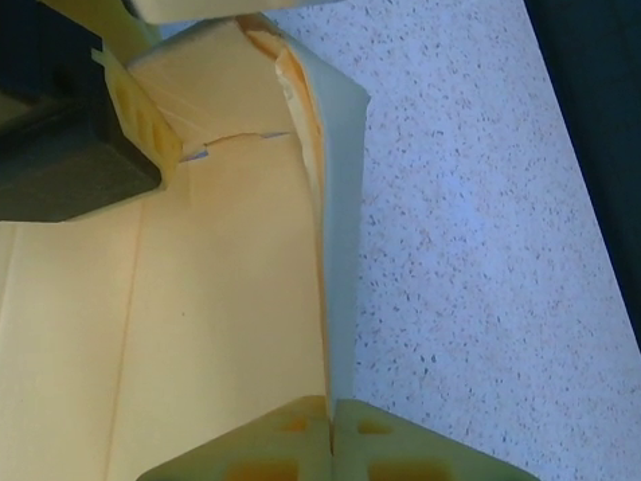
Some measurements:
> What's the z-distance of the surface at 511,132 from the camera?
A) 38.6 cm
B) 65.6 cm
A) 38.6 cm
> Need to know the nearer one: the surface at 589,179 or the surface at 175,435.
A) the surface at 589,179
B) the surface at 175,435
B) the surface at 175,435
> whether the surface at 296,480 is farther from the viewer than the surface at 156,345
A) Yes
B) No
B) No
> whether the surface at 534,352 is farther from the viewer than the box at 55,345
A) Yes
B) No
A) Yes
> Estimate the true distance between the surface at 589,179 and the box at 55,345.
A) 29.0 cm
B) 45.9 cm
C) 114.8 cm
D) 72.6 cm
B) 45.9 cm
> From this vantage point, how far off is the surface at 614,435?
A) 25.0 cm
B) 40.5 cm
B) 40.5 cm
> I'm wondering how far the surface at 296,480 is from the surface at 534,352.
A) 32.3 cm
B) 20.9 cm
A) 32.3 cm
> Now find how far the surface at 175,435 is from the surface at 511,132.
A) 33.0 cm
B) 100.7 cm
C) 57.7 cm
A) 33.0 cm
